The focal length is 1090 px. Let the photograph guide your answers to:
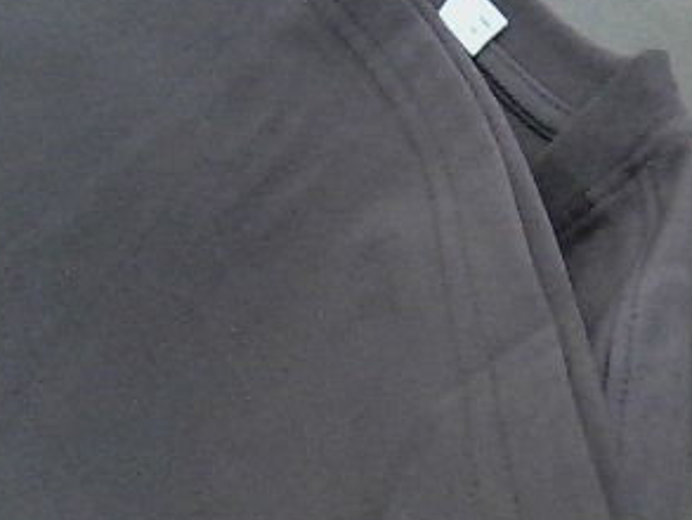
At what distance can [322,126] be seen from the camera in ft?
0.937

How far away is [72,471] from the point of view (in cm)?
29.9

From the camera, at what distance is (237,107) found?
298 millimetres

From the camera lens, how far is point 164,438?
0.290 m

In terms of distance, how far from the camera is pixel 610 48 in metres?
0.281

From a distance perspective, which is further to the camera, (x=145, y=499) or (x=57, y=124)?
(x=57, y=124)

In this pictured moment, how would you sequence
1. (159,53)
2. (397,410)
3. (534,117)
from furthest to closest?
(159,53) > (534,117) > (397,410)

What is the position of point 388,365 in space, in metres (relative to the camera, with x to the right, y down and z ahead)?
(0.010, 0.025, 0.259)

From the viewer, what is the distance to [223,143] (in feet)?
0.976

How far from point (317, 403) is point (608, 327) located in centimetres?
7.3

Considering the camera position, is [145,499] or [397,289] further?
[145,499]

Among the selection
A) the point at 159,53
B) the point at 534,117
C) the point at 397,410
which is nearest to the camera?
the point at 397,410

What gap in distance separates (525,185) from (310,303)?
62 mm

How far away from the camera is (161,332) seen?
29.6 cm

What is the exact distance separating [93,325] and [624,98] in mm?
154

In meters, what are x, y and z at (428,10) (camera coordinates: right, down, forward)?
(0.022, -0.064, 0.287)

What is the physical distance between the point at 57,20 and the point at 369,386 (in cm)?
14.4

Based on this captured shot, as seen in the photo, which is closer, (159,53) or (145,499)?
(145,499)

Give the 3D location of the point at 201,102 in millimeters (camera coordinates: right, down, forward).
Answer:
(-38, -42, 302)

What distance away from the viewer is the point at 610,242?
26.7 centimetres

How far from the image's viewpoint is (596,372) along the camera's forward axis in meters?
0.244

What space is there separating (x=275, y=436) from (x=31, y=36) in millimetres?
137

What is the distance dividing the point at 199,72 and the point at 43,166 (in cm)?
5.3
